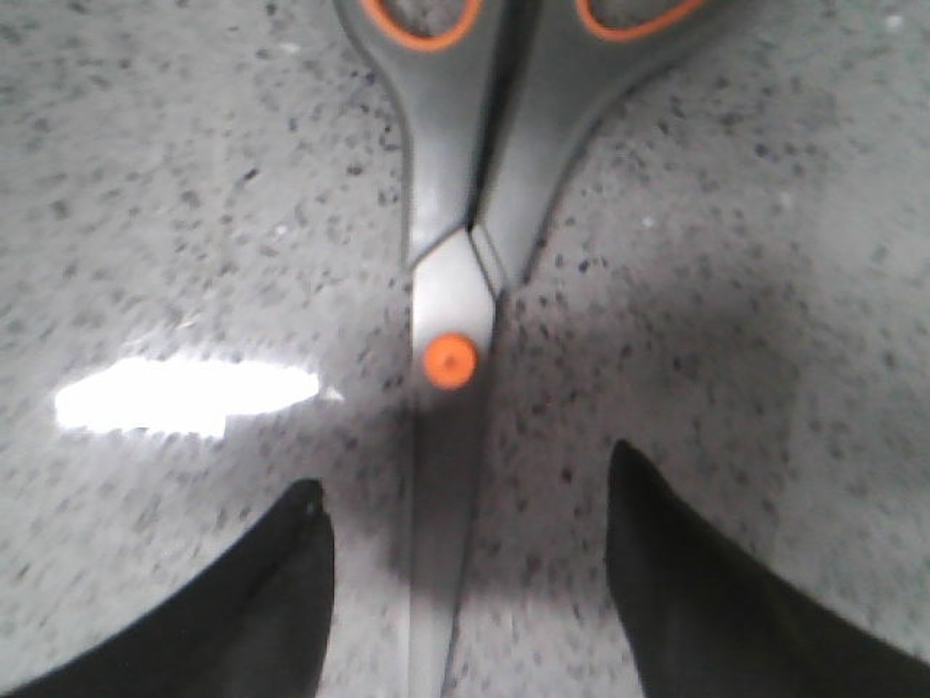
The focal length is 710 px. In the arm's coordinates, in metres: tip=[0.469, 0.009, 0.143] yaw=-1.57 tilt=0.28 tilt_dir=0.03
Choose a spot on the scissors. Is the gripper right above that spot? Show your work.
Scissors: at (499, 95)
Where the gripper would land: (478, 483)
Offset right in the image ≈ 0.005 m
Offset up in the image ≈ 0.073 m
Image right, in the arm's axes = (cos(yaw), sin(yaw)) = (cos(-1.57), sin(-1.57)) = (0.001, -1.000)
Image up, in the arm's axes = (-sin(yaw), cos(yaw)) = (1.000, 0.001)
Move = offset right × image right + offset up × image up = 0.005 × (0.001, -1.000) + 0.073 × (1.000, 0.001) = (0.073, -0.005) m
Target = tip + move = (0.469, 0.009) + (0.073, -0.005) = (0.542, 0.004) m
Length of the move = √(0.073² + (-0.005)²) = 0.073 m
Lined up (within 0.02 m)? 0.073 ≥ 0.02, so no
